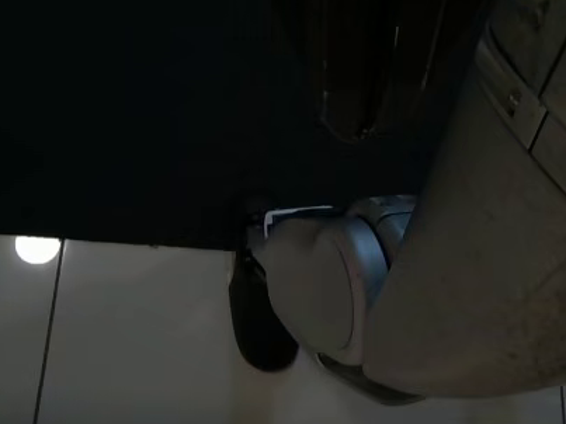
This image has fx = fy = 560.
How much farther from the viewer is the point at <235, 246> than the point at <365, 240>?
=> 34.7 cm
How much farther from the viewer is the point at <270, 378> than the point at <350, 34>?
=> 49.9 cm
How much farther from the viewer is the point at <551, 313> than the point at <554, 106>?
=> 2.3 cm
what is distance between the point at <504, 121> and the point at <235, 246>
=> 48.4 cm
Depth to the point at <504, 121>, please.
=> 13.6 cm
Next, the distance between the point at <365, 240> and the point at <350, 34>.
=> 18.8 cm
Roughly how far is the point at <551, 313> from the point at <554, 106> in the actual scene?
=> 5.7 cm
